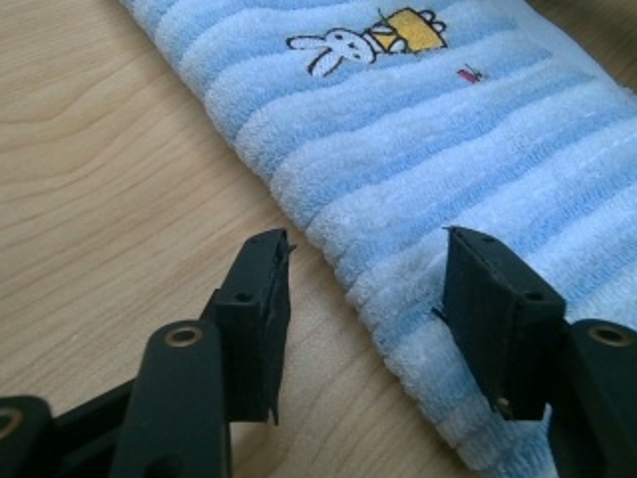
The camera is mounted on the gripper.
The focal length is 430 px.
The additional distance from the camera to point [562, 170], beyond point [578, 325], is 6.0 centimeters.
The additional distance from the camera to point [562, 255], beyond point [194, 327], is 3.0 centimeters.
The additional distance from the camera to point [138, 134], beyond point [626, 226], is 2.2 centimeters.
Point [556, 150] appears at a camera distance of 13.0 centimeters.
Going straight from point [578, 325] to point [556, 150] covers 8.1 centimeters.
